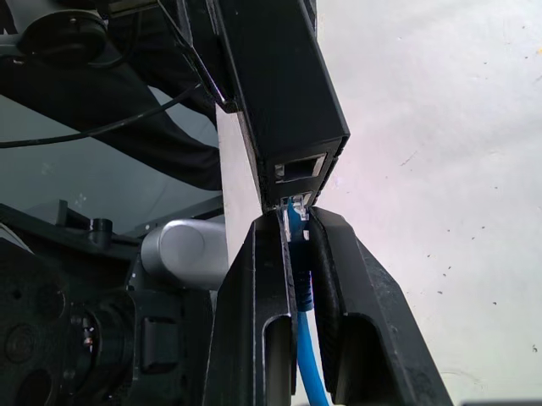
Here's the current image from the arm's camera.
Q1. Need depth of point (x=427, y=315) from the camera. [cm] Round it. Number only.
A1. 19

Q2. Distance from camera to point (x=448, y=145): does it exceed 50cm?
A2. No.

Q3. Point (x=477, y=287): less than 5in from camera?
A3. No.

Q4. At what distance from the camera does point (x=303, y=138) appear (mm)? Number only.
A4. 70

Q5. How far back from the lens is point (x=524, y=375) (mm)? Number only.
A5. 160

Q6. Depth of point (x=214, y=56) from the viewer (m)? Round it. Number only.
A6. 0.09

